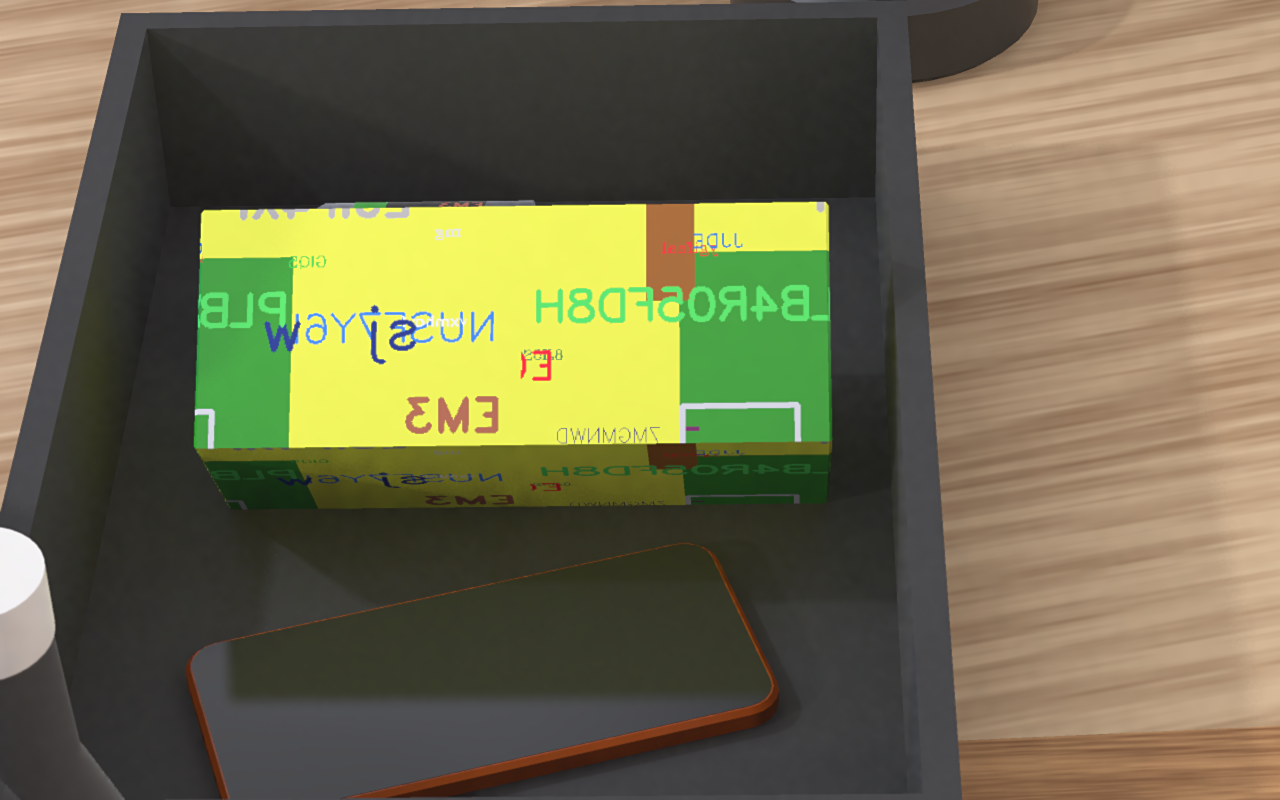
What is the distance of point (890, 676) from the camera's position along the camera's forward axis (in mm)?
1057

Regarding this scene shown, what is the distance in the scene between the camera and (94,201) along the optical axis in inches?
44.52

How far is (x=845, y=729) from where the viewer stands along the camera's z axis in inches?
40.95

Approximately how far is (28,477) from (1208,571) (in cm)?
34.9

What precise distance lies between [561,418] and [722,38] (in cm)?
20.2

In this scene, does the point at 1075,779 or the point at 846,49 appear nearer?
the point at 1075,779

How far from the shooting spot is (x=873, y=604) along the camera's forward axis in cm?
108.1

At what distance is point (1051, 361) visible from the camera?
117.6cm

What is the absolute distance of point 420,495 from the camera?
1109mm

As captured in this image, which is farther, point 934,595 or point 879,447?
point 879,447

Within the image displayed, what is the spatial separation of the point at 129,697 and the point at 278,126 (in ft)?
0.815

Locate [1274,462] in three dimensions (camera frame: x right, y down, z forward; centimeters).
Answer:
(19.6, 1.9, 113.2)

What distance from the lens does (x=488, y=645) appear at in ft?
3.478

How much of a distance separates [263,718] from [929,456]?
20.2 cm

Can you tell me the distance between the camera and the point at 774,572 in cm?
109.4

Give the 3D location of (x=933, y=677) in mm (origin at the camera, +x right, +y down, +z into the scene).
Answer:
(76, 72, 950)

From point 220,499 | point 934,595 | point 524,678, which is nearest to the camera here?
point 934,595

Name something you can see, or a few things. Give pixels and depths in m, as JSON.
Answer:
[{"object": "box", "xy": [515, 356], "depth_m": 1.060}]
